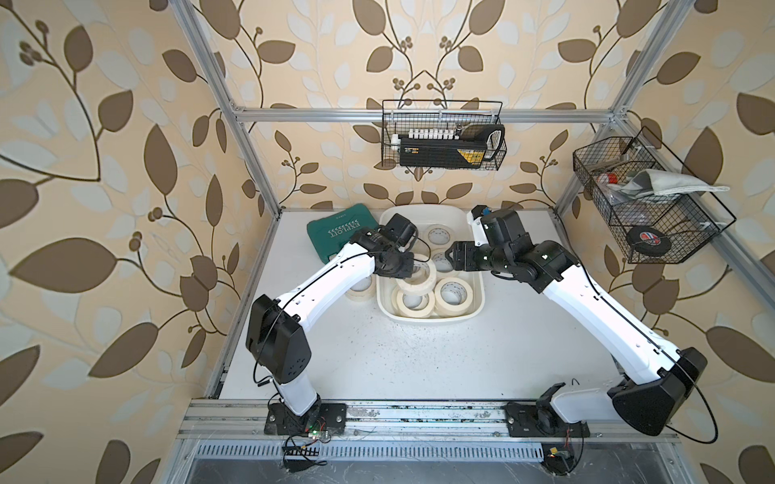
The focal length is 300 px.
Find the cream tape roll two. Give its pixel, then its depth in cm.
(453, 310), 88.0 cm
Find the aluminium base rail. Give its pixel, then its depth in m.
(376, 429), 0.743 m
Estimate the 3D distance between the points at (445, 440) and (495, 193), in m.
0.88
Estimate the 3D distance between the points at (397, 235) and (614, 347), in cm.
41.2
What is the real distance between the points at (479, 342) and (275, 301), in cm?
63.9
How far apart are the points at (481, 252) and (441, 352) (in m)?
0.39
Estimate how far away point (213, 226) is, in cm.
87.5
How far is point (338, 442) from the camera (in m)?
0.73
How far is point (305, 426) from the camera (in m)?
0.67
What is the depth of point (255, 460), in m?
0.71
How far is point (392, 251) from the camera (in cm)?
59.6
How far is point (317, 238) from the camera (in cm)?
109.1
